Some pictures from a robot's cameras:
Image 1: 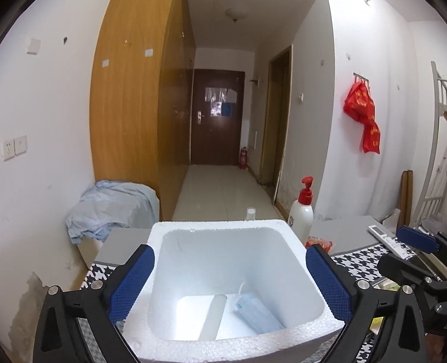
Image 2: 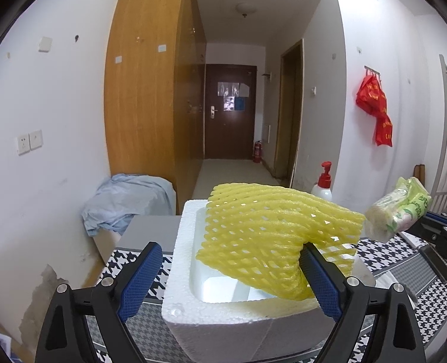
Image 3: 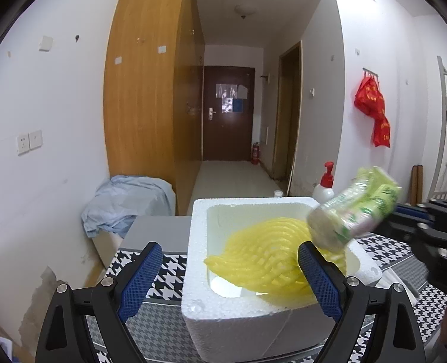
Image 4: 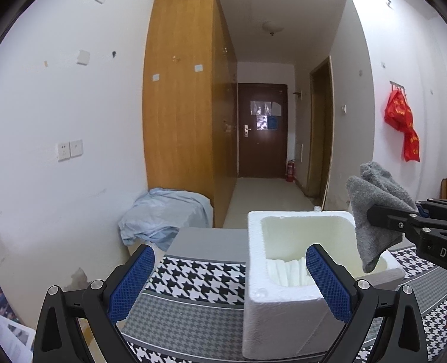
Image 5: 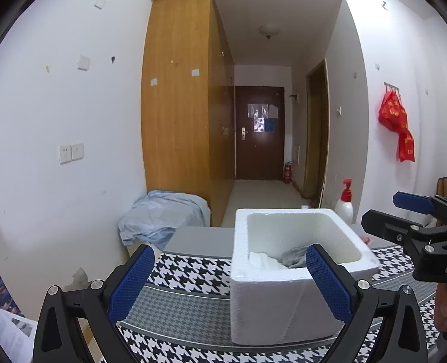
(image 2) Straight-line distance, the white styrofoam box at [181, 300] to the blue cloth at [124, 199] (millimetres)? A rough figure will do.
1139
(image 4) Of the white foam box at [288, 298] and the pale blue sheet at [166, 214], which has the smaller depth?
white foam box
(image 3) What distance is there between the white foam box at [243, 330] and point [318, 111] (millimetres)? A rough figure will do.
1827
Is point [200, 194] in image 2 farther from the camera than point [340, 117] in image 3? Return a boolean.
true
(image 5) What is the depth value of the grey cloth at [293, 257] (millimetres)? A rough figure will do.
304
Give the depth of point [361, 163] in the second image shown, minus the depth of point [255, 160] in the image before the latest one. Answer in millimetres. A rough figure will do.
-2608
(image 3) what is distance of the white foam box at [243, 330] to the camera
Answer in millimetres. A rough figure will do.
99
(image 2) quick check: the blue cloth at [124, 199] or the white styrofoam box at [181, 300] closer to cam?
white styrofoam box
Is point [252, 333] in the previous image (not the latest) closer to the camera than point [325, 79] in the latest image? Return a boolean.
true
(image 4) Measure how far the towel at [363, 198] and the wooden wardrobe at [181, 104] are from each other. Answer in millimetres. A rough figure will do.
1391
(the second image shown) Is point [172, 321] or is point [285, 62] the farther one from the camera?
point [285, 62]
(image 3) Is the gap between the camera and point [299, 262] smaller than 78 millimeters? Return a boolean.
false
